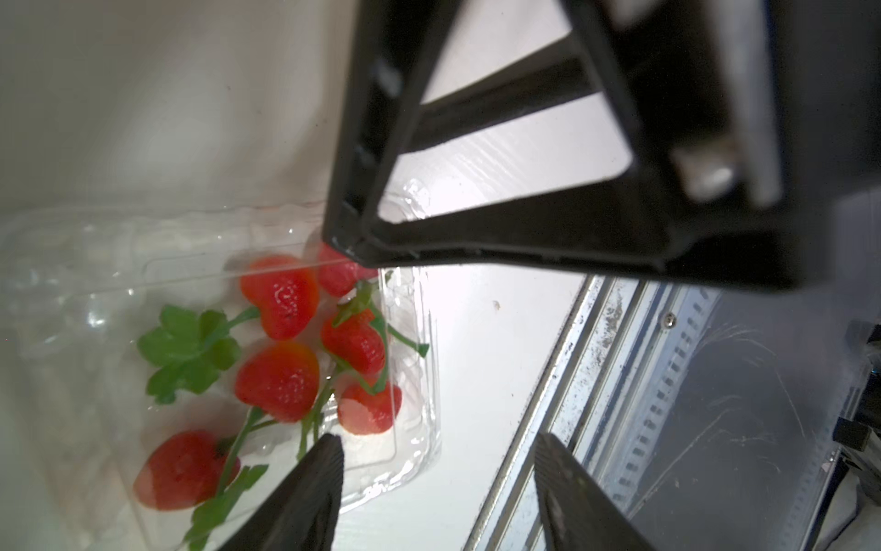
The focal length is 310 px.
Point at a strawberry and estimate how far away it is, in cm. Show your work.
Position in the image: (179, 477)
Edges: (164, 442), (194, 505)
Size in pixels = √((194 - 164)² + (505 - 442)²) = 70 px
Physical size ≈ 2.3 cm
Depth = focal length × physical size / size in pixels = 310 × 2.3 / 70 = 10.2 cm
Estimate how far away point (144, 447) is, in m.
0.10
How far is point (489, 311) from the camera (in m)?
0.15
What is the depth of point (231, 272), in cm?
10.5
